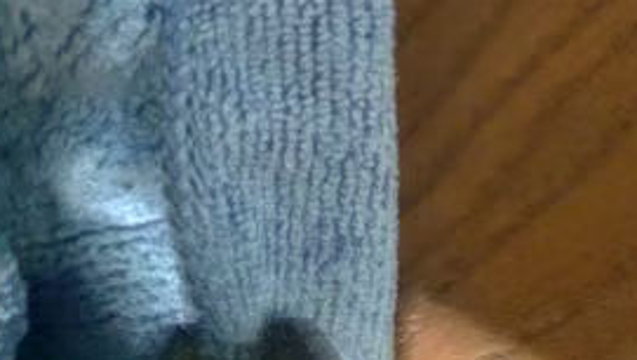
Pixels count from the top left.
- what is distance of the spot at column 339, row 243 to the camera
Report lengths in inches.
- 3.8 inches
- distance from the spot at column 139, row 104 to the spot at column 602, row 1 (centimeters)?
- 5.8 centimeters
